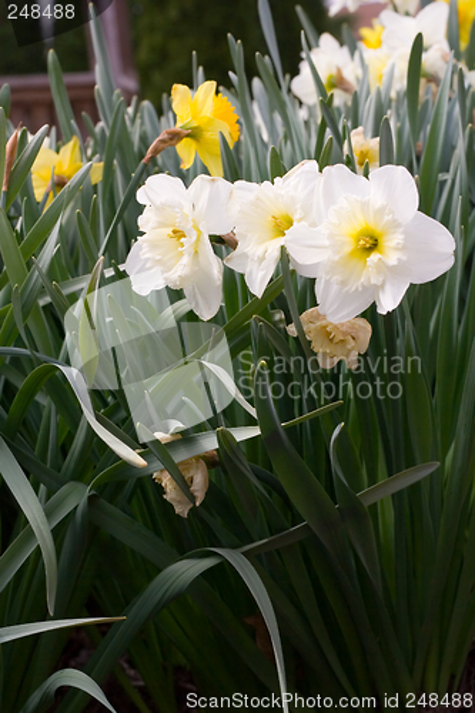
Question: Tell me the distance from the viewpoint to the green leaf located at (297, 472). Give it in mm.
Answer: Maybe 573 millimeters.

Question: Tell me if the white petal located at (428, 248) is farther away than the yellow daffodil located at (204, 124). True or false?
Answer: false

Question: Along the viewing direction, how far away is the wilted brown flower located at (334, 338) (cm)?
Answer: It's 55.7 centimeters away.

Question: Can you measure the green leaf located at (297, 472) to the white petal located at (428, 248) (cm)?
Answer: Looks like 14.7 centimeters.

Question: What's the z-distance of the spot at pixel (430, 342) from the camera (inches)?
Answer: About 26.6 inches.

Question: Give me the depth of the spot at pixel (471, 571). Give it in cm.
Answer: Depth: 64.6 centimeters.

